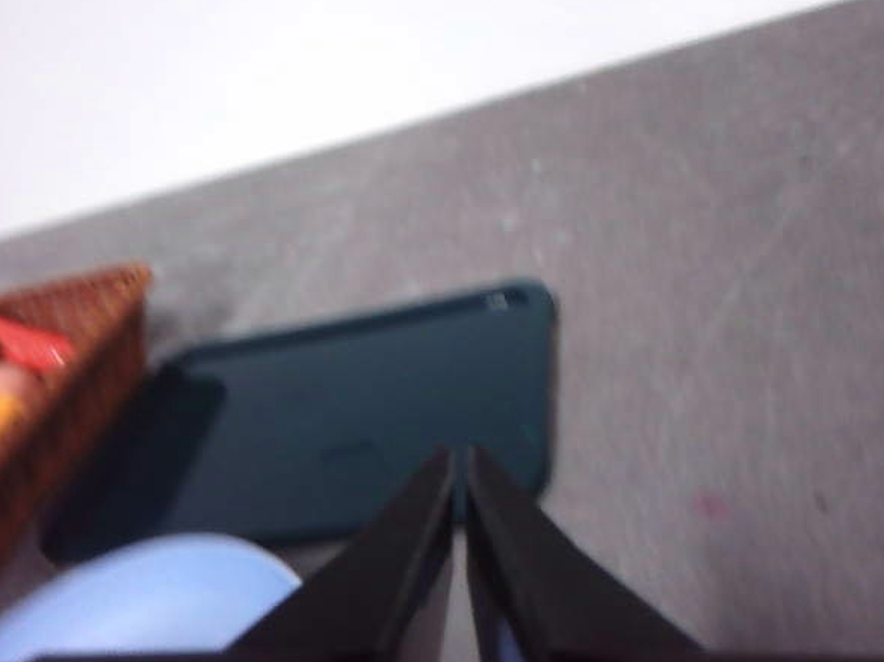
Operator: Please report the left/right offset of the plate @ (141, 599) from the gripper. Round it.
Robot: left by 13 centimetres
Operator: How far is the plate @ (141, 599) in front of your fingers, counting only the direction they point? Round it.
Robot: about 12 centimetres
Operator: Does the robot need to move its hand up or down, as its camera sees things, to point at the plate @ (141, 599)?
Robot: down
